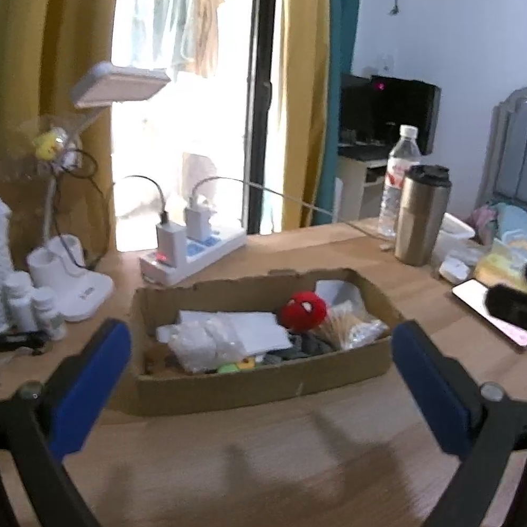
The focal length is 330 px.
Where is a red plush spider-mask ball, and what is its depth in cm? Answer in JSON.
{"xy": [304, 310], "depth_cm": 32.5}
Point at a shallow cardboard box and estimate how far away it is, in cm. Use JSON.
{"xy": [256, 381], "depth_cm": 24.8}
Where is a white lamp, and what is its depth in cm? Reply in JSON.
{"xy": [70, 271], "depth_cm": 38.3}
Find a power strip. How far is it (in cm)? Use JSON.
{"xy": [192, 250], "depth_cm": 49.3}
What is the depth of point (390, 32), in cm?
177.8
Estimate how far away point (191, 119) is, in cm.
173.3
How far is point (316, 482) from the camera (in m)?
0.204
